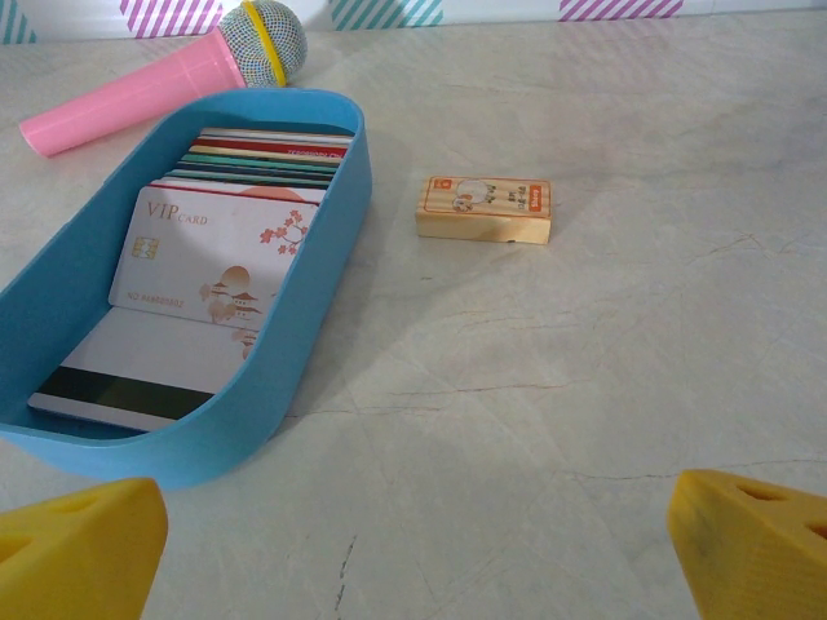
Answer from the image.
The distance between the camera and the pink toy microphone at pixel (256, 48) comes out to 12.2 inches.
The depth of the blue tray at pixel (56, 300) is 7.6 inches.
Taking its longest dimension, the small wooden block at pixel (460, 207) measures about 2.4 inches.
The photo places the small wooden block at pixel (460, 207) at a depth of 9.2 inches.
